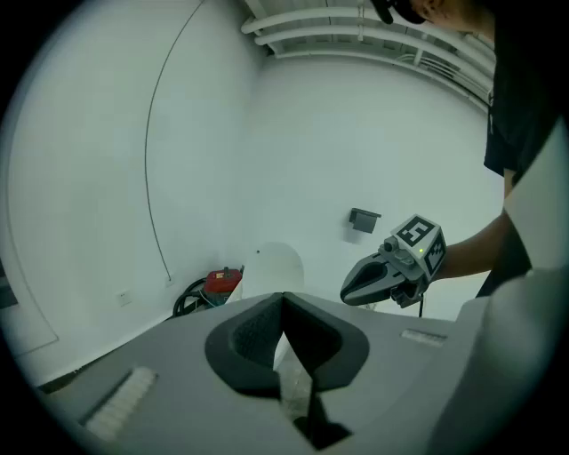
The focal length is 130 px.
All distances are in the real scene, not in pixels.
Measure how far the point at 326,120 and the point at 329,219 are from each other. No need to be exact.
Roughly 745mm
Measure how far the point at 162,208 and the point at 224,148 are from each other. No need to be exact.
Roughly 663mm
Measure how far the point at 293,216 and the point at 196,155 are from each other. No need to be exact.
Roughly 818mm
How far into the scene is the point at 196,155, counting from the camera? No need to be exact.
Roughly 742mm
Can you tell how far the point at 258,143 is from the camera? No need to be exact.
Roughly 1008mm
